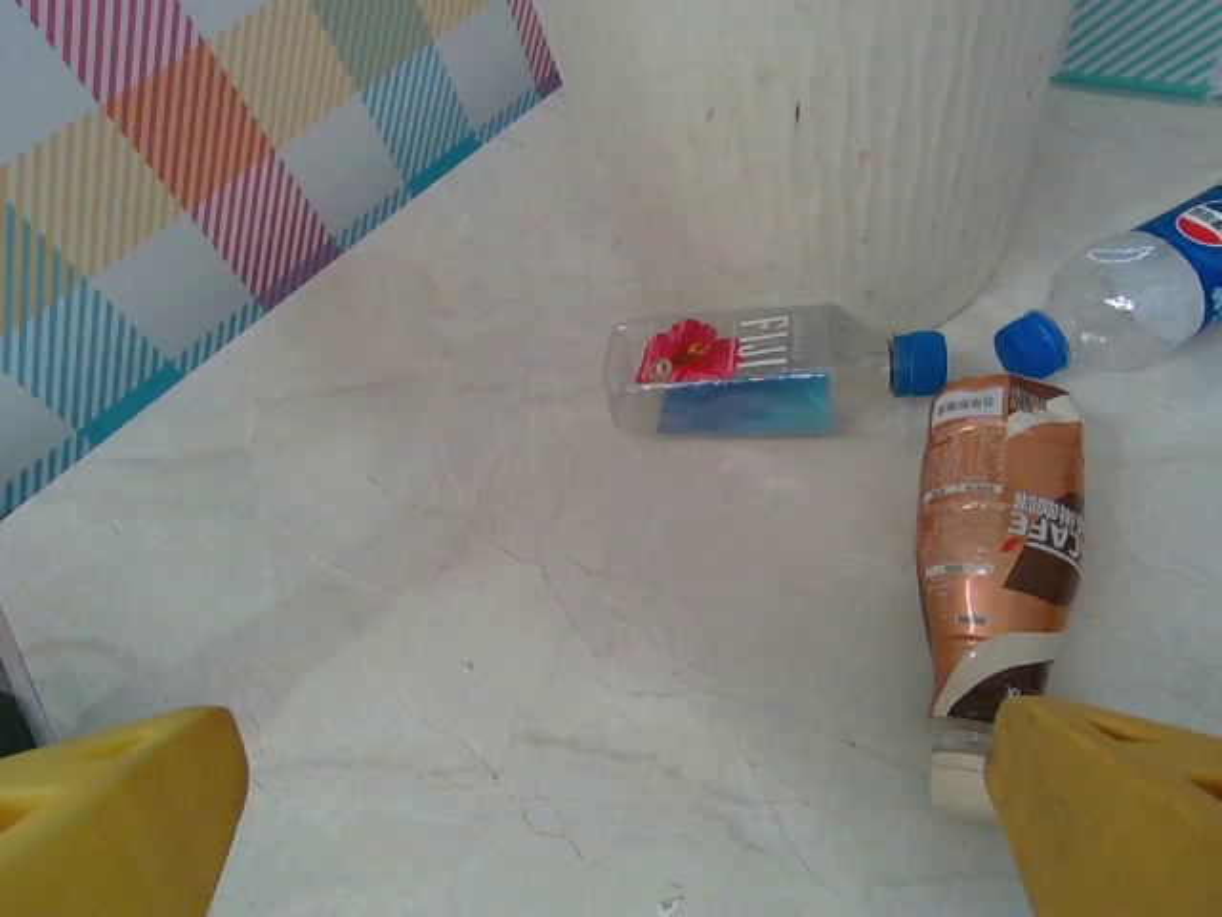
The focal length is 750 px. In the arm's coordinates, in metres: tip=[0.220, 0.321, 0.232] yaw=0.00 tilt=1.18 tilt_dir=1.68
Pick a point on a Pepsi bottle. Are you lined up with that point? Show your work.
Pepsi bottle: at (1125, 297)
Where the gripper would land if lowered vertically: below the image
Gap right in the image: about 0.195 m
Gap up in the image: about 0.237 m
Image right, in the arm's axes = (cos(yaw), sin(yaw)) = (cos(0.00), sin(0.00)) = (1.000, 0.000)
Image up, in the arm's axes = (-sin(yaw), cos(yaw)) = (0.000, 1.000)
Move = gap right * image right + gap up * image up = 0.195 * (1.000, 0.000) + 0.237 * (0.000, 1.000) = (0.195, 0.237) m
Goal = tip + move = (0.220, 0.321) + (0.195, 0.237) = (0.415, 0.558) m
Distance to move = sqrt(0.195^2 + 0.237^2) = 0.307 m
Lined up (within 0.02 m)? 0.307 >= 0.02, so no
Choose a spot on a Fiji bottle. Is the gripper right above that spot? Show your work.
Fiji bottle: at (755, 373)
Where the gripper would land if lowered vertically: below the image
Gap right in the image: about 0.030 m
Gap up in the image: about 0.223 m
Image right, in the arm's axes = (cos(yaw), sin(yaw)) = (cos(0.00), sin(0.00)) = (1.000, 0.000)
Image up, in the arm's axes = (-sin(yaw), cos(yaw)) = (0.000, 1.000)
Move = gap right * image right + gap up * image up = 0.030 * (1.000, 0.000) + 0.223 * (0.000, 1.000) = (0.030, 0.223) m
Goal = tip + move = (0.220, 0.321) + (0.030, 0.223) = (0.250, 0.544) m
Distance to move = sqrt(0.030^2 + 0.223^2) = 0.225 m
Lined up (within 0.02 m)? 0.225 >= 0.02, so no
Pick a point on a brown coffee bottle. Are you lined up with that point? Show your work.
Brown coffee bottle: at (997, 543)
Where the gripper would land if lowered vertically: below the image
Gap right in the image: about 0.101 m
Gap up in the image: about 0.116 m
Image right, in the arm's axes = (cos(yaw), sin(yaw)) = (cos(0.00), sin(0.00)) = (1.000, 0.000)
Image up, in the arm's axes = (-sin(yaw), cos(yaw)) = (0.000, 1.000)
Move = gap right * image right + gap up * image up = 0.101 * (1.000, 0.000) + 0.116 * (0.000, 1.000) = (0.101, 0.116) m
Goal = tip + move = (0.220, 0.321) + (0.101, 0.116) = (0.321, 0.437) m
Distance to move = sqrt(0.101^2 + 0.116^2) = 0.154 m
Lined up (within 0.02 m)? 0.154 >= 0.02, so no
